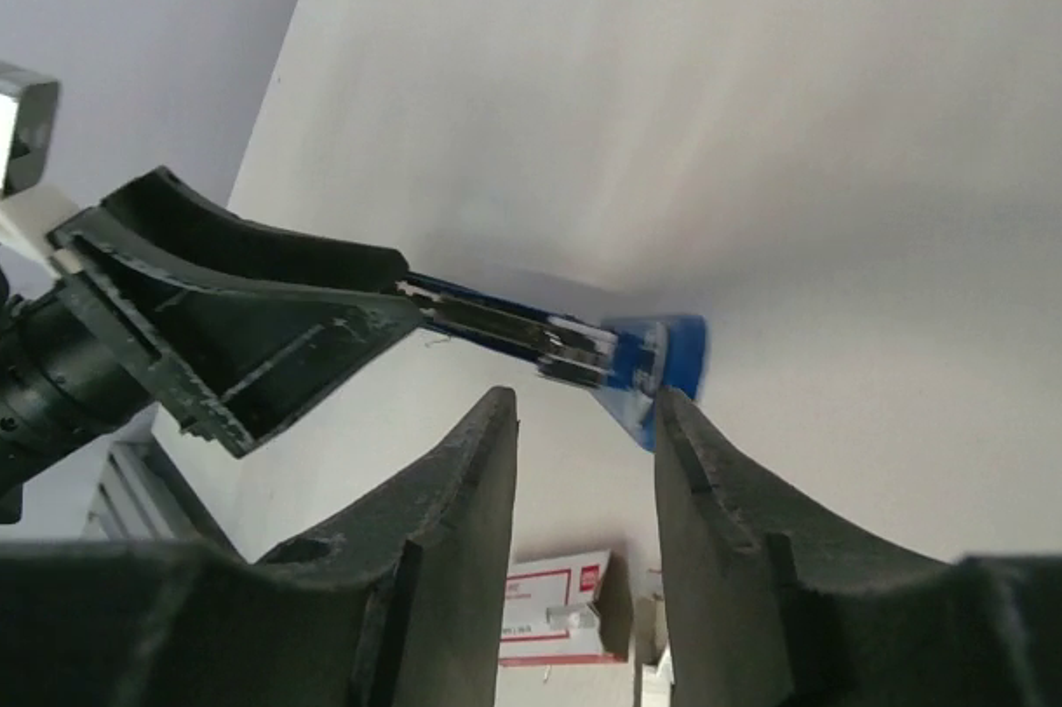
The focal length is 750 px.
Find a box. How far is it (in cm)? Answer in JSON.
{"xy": [568, 603], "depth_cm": 29.4}
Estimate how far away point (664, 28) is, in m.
0.35
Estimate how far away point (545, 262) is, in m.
0.37
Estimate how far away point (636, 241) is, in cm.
33.1
